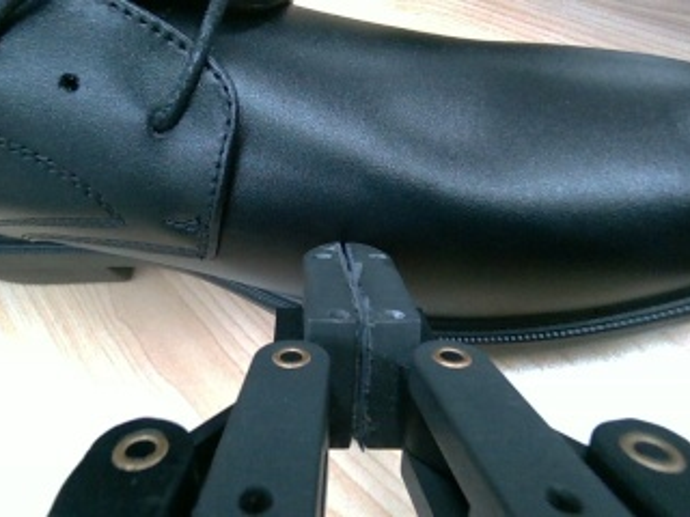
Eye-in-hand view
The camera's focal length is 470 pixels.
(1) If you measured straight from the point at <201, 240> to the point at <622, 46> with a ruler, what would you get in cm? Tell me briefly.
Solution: That's roughly 16.5 centimeters.
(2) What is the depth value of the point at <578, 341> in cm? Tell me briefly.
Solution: 12.4 centimeters, roughly.
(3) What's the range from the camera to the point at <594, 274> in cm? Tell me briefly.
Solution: It's about 10.1 centimeters away.
